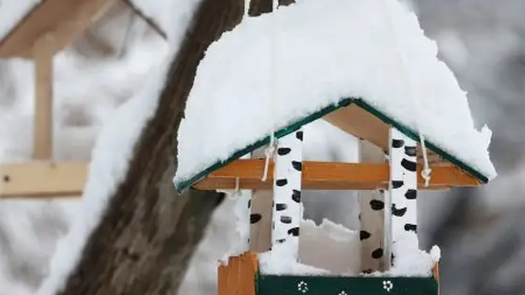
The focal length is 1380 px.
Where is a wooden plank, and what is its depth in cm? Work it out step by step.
Position in the image: (330, 176)
Endpoints: (200, 182), (478, 182)
Apparent size = 478 − 200 = 278 px
Actual size ≈ 24.2 cm
Distance = focal length × actual size / apparent size = 1380 × 24.2 / 278 = 120.1 cm
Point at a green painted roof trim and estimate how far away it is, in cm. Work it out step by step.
Position in the image: (317, 115)
Endpoints: (175, 183), (484, 175)
Apparent size = √((484 − 175)² + (183 − 175)²) = 309 px
Actual size ≈ 26.0 cm
Distance = focal length × actual size / apparent size = 1380 × 26.0 / 309 = 116.1 cm
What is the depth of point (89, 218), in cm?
170.3
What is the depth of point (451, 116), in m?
1.19
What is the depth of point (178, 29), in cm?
161.6
